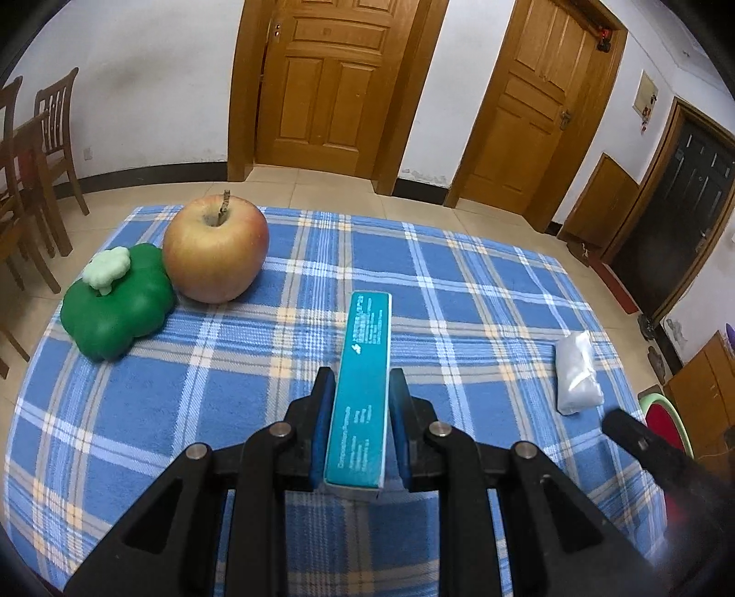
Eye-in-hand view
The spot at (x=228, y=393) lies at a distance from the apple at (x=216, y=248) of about 78 mm.
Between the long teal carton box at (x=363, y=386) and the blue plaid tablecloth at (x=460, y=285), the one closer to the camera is the long teal carton box.
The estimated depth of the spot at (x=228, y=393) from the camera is 131 mm.
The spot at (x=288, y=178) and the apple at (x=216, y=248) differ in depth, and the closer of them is the apple at (x=216, y=248).
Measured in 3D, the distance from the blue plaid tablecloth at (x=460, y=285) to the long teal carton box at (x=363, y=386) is 166 mm.
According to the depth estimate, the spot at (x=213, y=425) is 117 mm from the camera.
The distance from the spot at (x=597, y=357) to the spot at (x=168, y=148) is 1915 mm.
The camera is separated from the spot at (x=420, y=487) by 64 mm.
